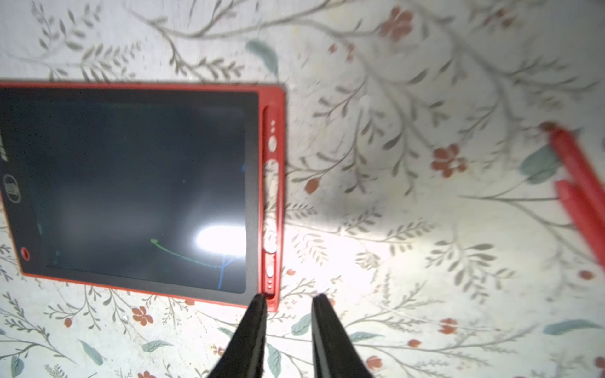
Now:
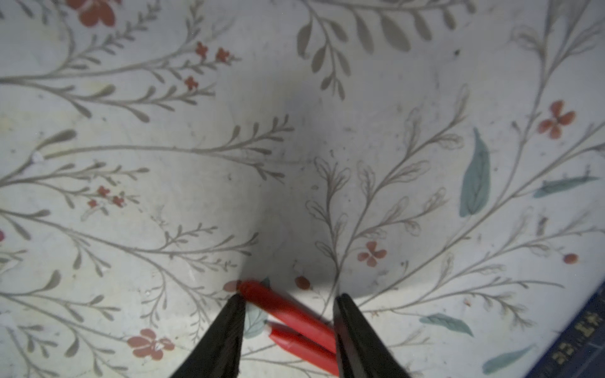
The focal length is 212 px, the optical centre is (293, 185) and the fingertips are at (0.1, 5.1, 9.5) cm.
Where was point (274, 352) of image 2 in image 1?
[544, 206]
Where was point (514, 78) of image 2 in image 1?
out of view
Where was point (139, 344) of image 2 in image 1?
[443, 156]
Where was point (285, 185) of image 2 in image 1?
out of view
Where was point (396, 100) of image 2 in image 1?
out of view
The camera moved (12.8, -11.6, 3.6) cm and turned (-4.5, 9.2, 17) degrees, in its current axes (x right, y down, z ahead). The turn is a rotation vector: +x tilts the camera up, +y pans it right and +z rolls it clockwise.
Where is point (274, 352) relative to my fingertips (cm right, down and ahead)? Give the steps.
In image 1: (544, 206)
Lens distortion: small
Corrected for the turn = (544, 206) rotated by (4.5, -9.2, -17) degrees = (470, 129)
Parallax in y = 129 − 352 = -223 px
Pixels from centre = 129 − 185 = -56 px
Depth = (focal length × move down − pixels from centre × move ahead) ÷ parallax = (212 × (-11.6) − (-56) × 3.6) ÷ (-223) = (-2459.2 − (-201.6)) ÷ (-223) = -2257.6 ÷ (-223) = 10.1 cm
Right of the camera ≈ -0.9 cm
Down from the camera ≈ 7.4 cm
Offset = (right, down, depth) − fingertips = (-0.9, 7.4, 10.1) − (0.1, 5.1, 9.5) = (-1.0, 2.3, 0.6) cm
Would the fingertips close on that exact spot? no
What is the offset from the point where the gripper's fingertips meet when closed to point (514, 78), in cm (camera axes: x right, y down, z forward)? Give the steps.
In image 1: out of view, so can't triangulate
Estimated depth ≈ 7.8 cm
Right of the camera ≈ 8.2 cm
Down from the camera ≈ -3.7 cm
Offset = (right, down, depth) − fingertips = (8.2, -3.7, 7.8) − (0.1, 5.1, 9.5) = (8.1, -8.8, -1.7) cm
Would the fingertips close on that exact spot? no
